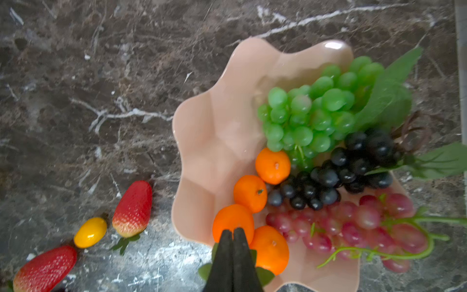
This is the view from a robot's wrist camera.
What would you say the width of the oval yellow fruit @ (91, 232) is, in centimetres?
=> Around 2.6 centimetres, I'd say.
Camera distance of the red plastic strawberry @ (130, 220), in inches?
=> Depth: 7.4 inches.
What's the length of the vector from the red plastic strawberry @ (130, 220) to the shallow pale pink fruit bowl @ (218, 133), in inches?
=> Around 5.4 inches, point to point.
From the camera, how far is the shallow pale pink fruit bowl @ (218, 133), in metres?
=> It's roughly 0.197 metres from the lens.
